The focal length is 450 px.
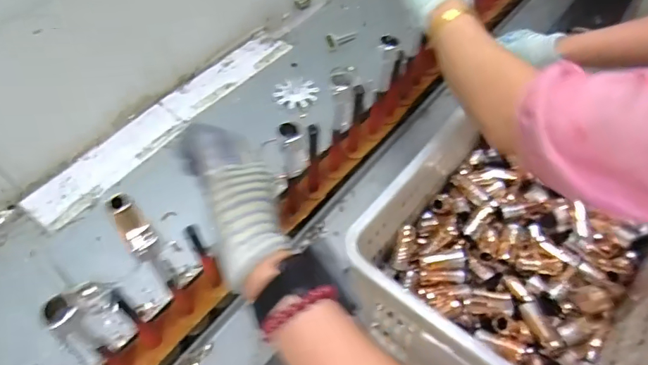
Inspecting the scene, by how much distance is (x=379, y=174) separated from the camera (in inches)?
30.34

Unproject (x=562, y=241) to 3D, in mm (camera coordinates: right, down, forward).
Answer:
(371, 91, 725)

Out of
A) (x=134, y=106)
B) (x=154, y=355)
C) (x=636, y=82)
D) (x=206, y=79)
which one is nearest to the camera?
(x=636, y=82)

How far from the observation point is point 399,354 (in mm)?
648

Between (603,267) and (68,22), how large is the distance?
933 millimetres

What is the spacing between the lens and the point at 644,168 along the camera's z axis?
0.40 meters

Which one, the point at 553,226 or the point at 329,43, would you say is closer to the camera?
the point at 553,226

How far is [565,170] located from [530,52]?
0.38 metres

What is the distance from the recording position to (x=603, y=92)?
1.355ft

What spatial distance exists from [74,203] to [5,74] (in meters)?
0.22

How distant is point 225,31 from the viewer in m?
0.93

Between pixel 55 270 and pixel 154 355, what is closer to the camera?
pixel 154 355

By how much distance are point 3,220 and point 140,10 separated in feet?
1.41

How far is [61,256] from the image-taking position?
2.102 feet

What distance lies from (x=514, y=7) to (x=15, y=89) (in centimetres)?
103.6

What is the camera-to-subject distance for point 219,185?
36.7 centimetres

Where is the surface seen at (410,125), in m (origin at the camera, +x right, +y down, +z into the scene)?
(0.153, -0.102, 0.811)

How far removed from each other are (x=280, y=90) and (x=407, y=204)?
355 mm

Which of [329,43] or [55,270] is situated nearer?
[55,270]

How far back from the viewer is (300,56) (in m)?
0.94

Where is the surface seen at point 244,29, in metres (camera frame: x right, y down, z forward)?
(-0.174, -0.330, 0.960)

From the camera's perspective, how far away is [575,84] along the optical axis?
42.8cm

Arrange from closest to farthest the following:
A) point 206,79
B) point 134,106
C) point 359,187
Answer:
1. point 359,187
2. point 134,106
3. point 206,79
